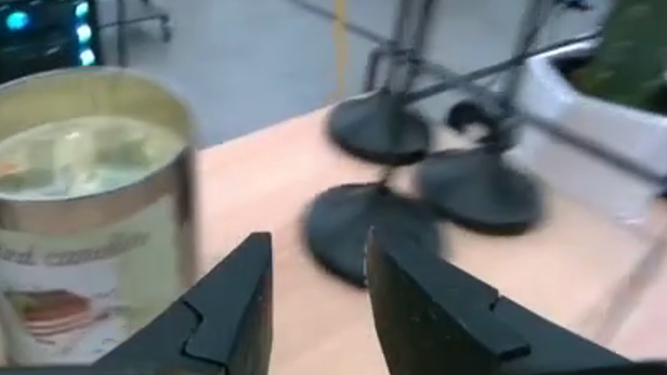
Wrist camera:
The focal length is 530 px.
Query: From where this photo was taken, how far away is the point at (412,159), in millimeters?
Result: 316 millimeters.
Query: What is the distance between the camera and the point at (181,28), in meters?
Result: 2.97 meters.
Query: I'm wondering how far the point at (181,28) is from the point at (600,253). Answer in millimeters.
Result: 3036 millimeters.
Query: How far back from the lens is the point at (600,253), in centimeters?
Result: 28 centimeters.
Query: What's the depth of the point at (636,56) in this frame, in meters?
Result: 0.45 meters.
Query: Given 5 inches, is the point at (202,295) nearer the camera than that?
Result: Yes.
